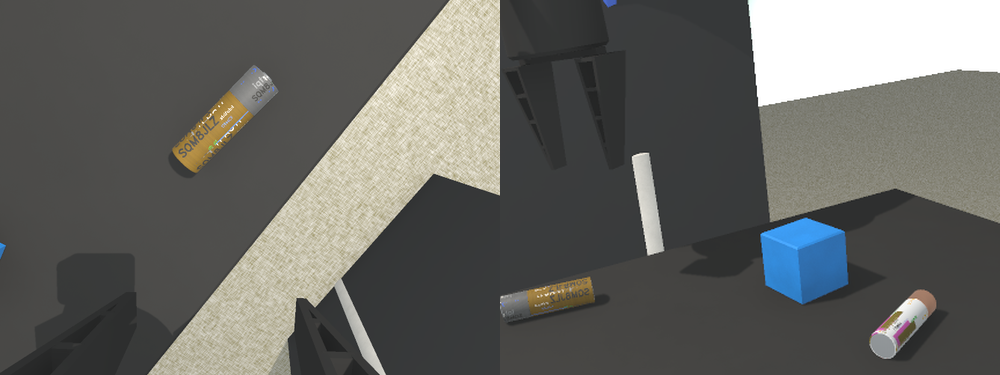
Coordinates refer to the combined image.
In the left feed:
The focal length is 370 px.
Query: the depth at pixel (41,327)?
Result: about 10.5 inches
Query: what depth is the battery located at (225,120) at
Result: about 8.4 inches
Query: How far is pixel (125,35) from where the picture was taken?
Result: about 8.9 inches
Query: What's the depth of pixel (171,252) in this frame?
Result: about 9.9 inches
Query: Need to know the nearer one: pixel (263,36) or pixel (142,322).
Result: pixel (263,36)
Query: pixel (386,253) further than 20 inches from cam
Result: yes
